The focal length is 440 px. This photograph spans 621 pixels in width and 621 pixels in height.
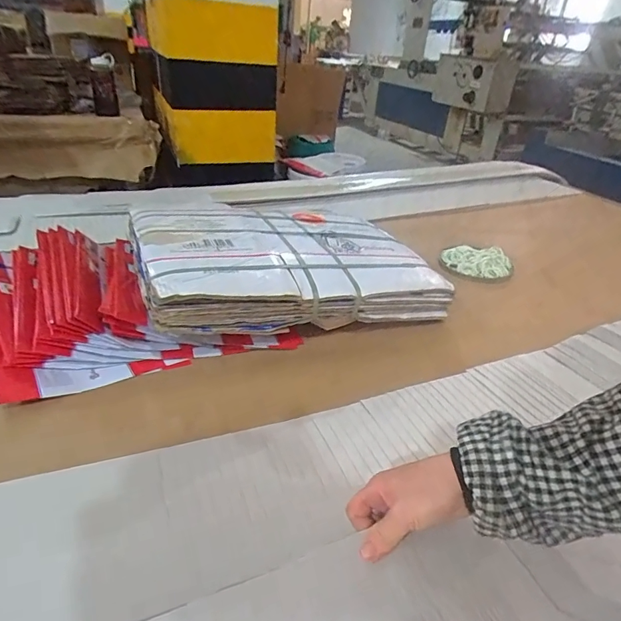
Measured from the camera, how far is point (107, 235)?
1.061 m

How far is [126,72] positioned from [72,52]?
195mm

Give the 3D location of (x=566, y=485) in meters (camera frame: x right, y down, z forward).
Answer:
(0.190, 0.130, 0.325)

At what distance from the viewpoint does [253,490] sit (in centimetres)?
46.1

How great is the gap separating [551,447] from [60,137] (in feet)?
5.150

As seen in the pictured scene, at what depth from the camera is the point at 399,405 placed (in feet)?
1.939

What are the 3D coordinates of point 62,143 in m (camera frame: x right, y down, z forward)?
(-0.798, -0.539, 1.407)

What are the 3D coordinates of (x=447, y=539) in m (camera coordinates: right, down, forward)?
(0.121, 0.202, 0.385)

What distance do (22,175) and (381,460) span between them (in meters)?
1.599

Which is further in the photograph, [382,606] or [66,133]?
[66,133]

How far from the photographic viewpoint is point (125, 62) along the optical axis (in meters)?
1.761

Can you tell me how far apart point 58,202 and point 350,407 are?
0.885 meters

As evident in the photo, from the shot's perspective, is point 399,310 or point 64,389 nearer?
point 64,389

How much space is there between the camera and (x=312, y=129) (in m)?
2.667

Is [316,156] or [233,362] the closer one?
[233,362]

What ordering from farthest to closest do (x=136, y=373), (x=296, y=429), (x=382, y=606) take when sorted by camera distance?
(x=136, y=373) → (x=296, y=429) → (x=382, y=606)

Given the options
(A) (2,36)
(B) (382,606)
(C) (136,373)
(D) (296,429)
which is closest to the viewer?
(B) (382,606)

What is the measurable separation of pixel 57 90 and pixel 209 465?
1471 mm

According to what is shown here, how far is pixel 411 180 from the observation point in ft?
4.742

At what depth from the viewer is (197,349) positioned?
0.657 m

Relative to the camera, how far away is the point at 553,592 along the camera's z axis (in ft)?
1.195

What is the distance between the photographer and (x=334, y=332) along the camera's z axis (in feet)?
2.405

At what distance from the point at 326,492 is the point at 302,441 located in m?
0.072
